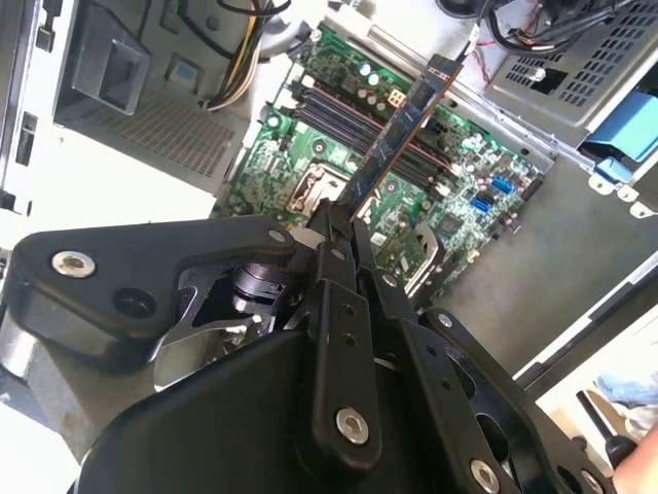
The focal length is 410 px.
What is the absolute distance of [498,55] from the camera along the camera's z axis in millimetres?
328

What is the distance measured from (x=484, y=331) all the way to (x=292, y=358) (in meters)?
0.324

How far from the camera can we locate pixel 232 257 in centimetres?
9.4

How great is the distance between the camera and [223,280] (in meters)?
0.104

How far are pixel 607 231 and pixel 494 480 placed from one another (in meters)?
0.295

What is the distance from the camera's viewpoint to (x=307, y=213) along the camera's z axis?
37.3 cm

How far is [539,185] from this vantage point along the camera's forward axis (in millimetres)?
369

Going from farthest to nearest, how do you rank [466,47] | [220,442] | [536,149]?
[536,149] → [466,47] → [220,442]

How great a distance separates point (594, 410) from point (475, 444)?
113.7 centimetres

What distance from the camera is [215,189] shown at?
0.721ft

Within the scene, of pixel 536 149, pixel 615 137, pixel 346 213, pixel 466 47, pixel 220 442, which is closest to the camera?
pixel 220 442

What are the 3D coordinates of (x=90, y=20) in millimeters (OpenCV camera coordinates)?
(-99, -94, 168)

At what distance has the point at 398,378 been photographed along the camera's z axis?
8.7cm

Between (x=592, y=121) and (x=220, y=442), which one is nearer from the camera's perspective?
(x=220, y=442)

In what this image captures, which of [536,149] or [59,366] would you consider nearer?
[59,366]

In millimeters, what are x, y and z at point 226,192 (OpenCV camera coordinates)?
(-91, -48, 366)

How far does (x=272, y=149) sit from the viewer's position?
347 millimetres

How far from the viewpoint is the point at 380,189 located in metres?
0.369

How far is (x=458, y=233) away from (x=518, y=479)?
33.3 cm

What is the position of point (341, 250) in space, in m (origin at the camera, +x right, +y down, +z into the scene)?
(0.004, 0.001, 0.124)

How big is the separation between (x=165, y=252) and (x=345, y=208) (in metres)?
0.086

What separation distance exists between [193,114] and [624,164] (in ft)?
0.891

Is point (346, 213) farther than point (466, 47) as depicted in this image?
No
